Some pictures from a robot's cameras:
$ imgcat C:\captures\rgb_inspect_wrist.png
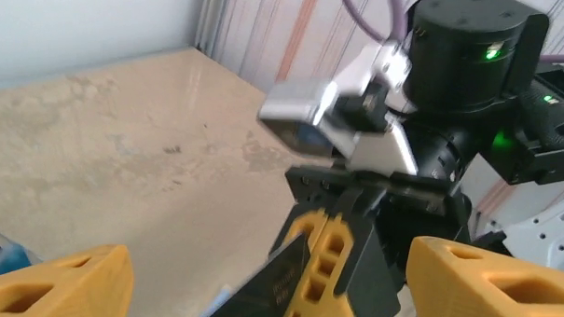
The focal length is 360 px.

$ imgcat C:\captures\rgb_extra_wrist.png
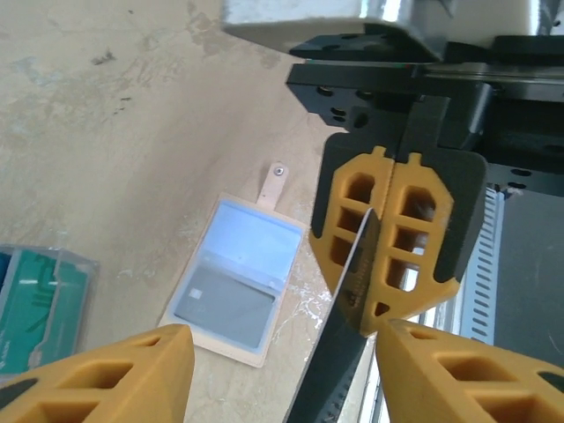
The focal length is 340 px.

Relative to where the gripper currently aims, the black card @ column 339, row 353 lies 0.7 in to the right and 0.6 in down.
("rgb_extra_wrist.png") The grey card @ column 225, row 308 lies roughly 10.1 in from the fingertips.
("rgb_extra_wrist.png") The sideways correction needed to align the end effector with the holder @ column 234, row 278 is 1.9 in to the left.
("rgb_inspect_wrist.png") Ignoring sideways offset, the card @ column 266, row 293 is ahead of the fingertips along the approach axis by 1.6 in.
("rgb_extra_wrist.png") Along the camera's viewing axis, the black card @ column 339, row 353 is 4.3 in out.
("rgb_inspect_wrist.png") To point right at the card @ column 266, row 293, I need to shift 0.0 in to the right and 2.6 in down.
